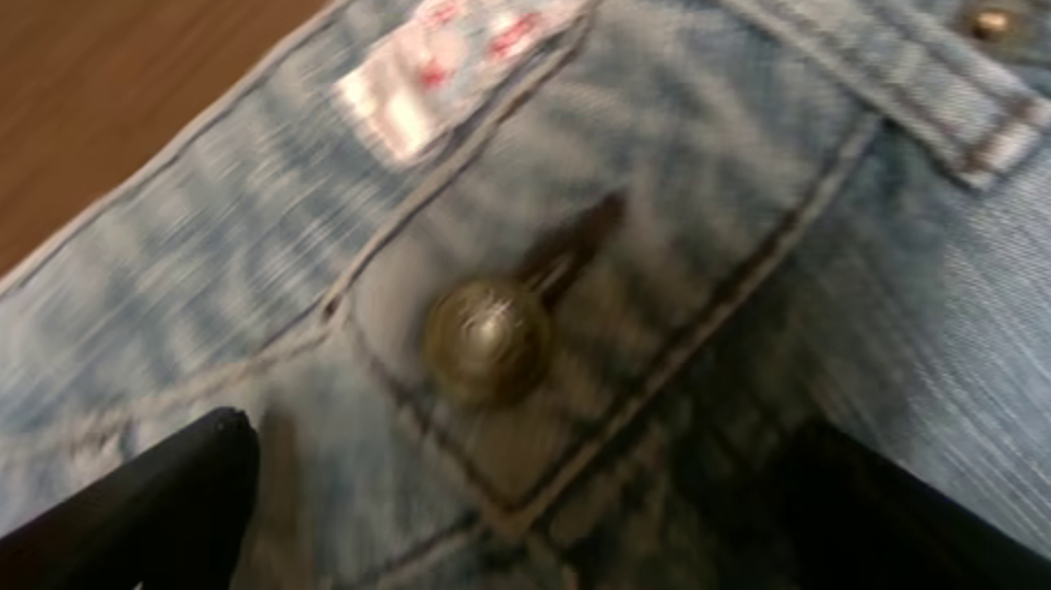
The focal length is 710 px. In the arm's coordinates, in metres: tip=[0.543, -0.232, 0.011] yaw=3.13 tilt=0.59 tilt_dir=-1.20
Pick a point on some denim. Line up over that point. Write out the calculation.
Denim: pixel (910, 261)
Spot straight below the gripper: (544, 425)
Offset right in the picture: about 0.053 m
Offset up in the picture: about 0.027 m
Picture right, in the arm's axes = (cos(yaw), sin(yaw)) = (cos(3.13), sin(3.13)) = (-1.000, 0.012)
Picture up, in the arm's axes = (-sin(yaw), cos(yaw)) = (-0.012, -1.000)
Move = offset right * picture right + offset up * picture up = 0.053 * (-1.000, 0.012) + 0.027 * (-0.012, -1.000) = (-0.053, -0.026) m
New position = tip + move = (0.543, -0.232) + (-0.053, -0.026) = (0.490, -0.258) m
Length of the move = sqrt((-0.053)^2 + (-0.026)^2) = 0.059 m
Lined up before the move (within 0.02 m)? 0.059 >= 0.02, so no
